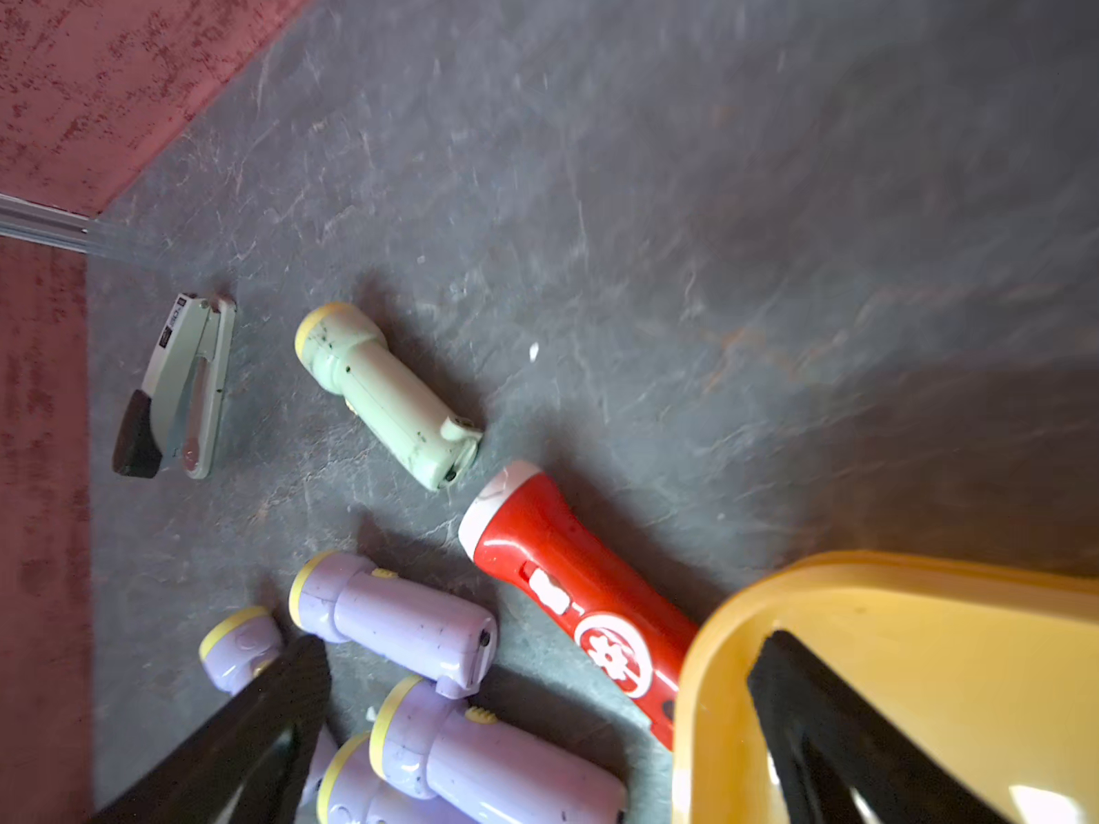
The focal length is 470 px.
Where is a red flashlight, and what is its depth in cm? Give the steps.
Position in the image: (524, 537)
Edges: (565, 631), (628, 565)
Size in pixels = sqrt((628 - 565)^2 + (631 - 565)^2) = 91 px
True size ≈ 3.5 cm
Depth = focal length * true size / size in pixels = 470 * 3.5 / 91 = 18.1 cm
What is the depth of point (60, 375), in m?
0.61
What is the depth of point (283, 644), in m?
0.34
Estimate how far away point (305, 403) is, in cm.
34.0
